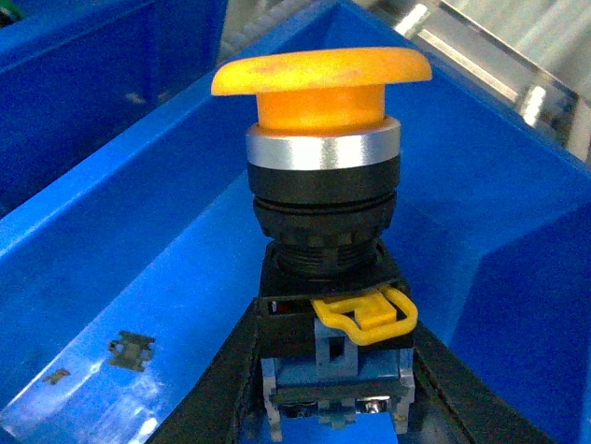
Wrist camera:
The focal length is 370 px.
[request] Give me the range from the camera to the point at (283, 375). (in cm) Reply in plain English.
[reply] From the viewpoint of this photo, the point at (283, 375) is 7.2 centimeters away.
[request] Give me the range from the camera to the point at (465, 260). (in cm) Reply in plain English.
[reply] From the viewpoint of this photo, the point at (465, 260) is 44.6 centimeters away.
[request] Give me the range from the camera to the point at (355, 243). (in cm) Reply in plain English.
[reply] From the viewpoint of this photo, the point at (355, 243) is 7.1 centimeters away.
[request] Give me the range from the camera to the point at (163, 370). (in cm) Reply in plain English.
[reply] From the viewpoint of this photo, the point at (163, 370) is 28.7 centimeters away.
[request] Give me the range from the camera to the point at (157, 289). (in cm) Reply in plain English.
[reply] From the viewpoint of this photo, the point at (157, 289) is 31.9 centimeters away.
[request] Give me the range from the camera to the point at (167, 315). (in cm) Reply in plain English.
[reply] From the viewpoint of this photo, the point at (167, 315) is 31.0 centimeters away.
